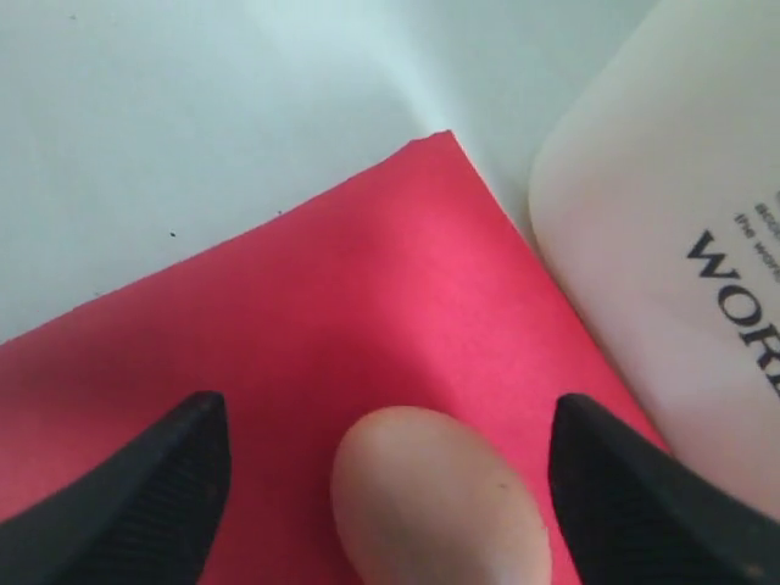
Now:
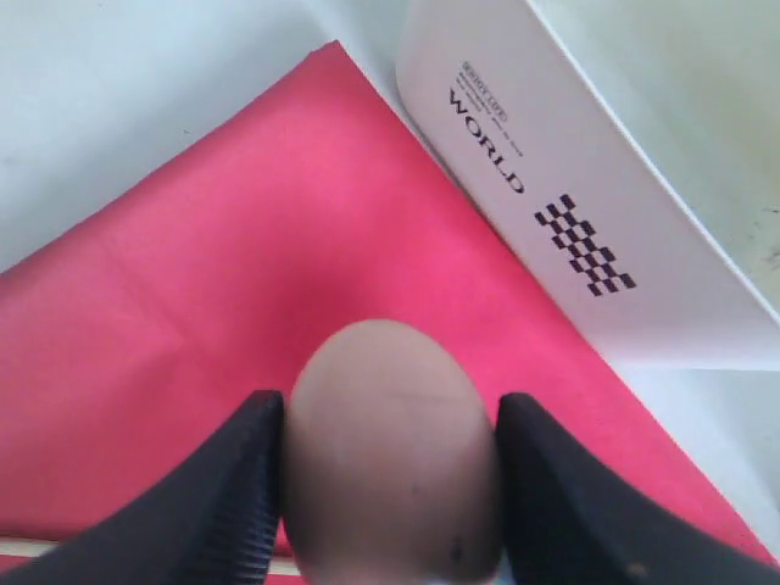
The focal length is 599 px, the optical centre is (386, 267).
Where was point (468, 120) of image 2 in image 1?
[731, 292]
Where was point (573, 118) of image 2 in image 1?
out of view
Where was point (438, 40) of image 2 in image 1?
[712, 138]
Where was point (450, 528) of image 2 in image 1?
moved
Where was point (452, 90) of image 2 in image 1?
[709, 236]
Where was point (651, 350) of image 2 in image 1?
out of view
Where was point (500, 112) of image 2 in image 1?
out of view
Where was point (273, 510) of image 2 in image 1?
on the gripper
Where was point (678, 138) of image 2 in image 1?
out of view
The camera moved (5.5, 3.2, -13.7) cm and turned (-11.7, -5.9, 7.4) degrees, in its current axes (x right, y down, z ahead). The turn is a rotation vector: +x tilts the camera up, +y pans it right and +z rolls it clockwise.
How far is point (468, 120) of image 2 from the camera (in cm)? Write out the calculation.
In image 1: (731, 292)
Lens distortion: small
With the camera's turn undone = (731, 292) rotated by (11.7, 5.9, -7.4) degrees = (819, 113)
Parallax in x = 819 - 468 = 351 px
Pixels from centre = 819 - 386 = 433 px
Depth = (focal length * move right - pixels from centre * move ahead) / parallax = (599 * 5.5 - 433 * (-13.7)) / 351 = (3294.5 - (-5932.1)) / 351 = 9226.6 / 351 = 26.3 cm
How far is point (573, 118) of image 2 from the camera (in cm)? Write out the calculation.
In image 1: out of view, so can't triangulate
Estimated depth: about 20.3 cm
